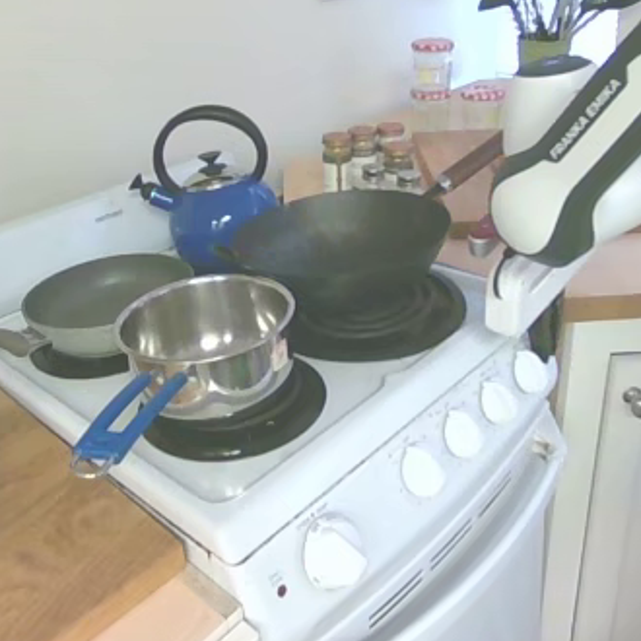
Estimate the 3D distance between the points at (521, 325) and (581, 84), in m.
0.239
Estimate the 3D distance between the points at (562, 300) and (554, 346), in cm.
5.7
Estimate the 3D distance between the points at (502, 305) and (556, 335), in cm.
14.5
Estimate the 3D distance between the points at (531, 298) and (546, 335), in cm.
10.5
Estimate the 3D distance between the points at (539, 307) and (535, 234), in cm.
19.4
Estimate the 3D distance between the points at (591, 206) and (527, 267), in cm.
17.2
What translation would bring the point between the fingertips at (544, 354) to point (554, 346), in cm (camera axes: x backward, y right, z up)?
1.7, 0.5, 1.2
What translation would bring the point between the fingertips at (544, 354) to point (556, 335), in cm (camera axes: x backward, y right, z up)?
2.2, 0.5, 2.5
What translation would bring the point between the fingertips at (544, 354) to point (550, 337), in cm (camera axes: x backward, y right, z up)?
3.3, -0.5, 2.5
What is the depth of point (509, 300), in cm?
73.3
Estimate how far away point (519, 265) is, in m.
0.733
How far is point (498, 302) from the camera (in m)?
0.743
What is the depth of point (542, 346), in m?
0.849
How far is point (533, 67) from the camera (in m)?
0.695
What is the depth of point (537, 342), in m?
0.852
